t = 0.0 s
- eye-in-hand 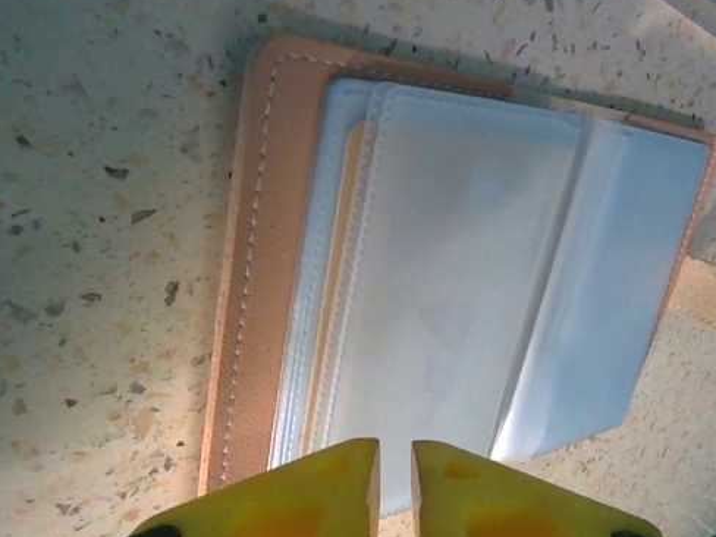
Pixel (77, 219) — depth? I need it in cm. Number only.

8.4

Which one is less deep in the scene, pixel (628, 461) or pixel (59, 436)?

pixel (59, 436)

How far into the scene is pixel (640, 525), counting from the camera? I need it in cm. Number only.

6.3

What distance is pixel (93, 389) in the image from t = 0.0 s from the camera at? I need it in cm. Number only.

9.5

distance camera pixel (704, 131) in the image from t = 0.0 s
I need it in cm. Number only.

17.2

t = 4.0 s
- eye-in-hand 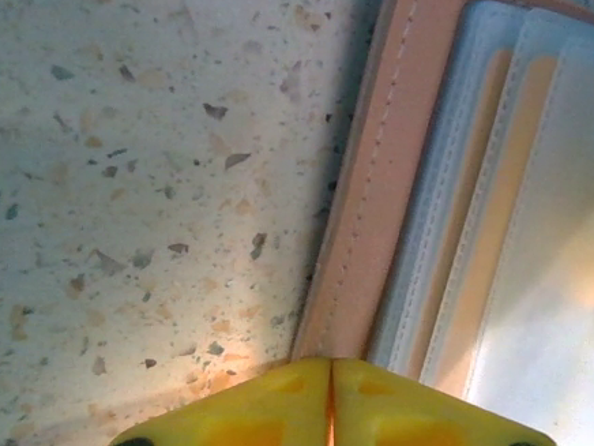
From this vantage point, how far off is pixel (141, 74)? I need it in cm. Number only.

6.4

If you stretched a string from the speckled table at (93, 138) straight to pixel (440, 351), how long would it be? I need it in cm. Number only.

7.1

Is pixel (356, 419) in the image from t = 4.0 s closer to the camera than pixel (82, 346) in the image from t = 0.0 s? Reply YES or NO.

YES

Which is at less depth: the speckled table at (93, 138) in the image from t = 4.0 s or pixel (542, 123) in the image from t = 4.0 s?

speckled table at (93, 138) in the image from t = 4.0 s

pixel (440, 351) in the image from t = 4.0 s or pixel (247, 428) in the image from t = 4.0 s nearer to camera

pixel (247, 428) in the image from t = 4.0 s

